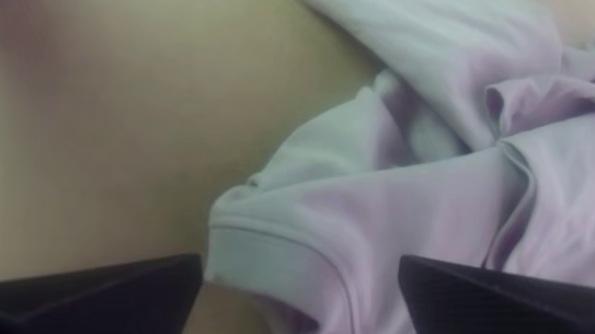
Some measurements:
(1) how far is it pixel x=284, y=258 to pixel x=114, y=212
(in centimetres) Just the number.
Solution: 9.3
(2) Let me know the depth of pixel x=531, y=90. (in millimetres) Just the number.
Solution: 153
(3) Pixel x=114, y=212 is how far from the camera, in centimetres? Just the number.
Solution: 16.0
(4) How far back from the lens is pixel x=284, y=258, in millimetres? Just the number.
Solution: 113
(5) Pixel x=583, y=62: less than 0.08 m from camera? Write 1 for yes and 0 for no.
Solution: 0
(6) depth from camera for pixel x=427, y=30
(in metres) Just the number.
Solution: 0.154
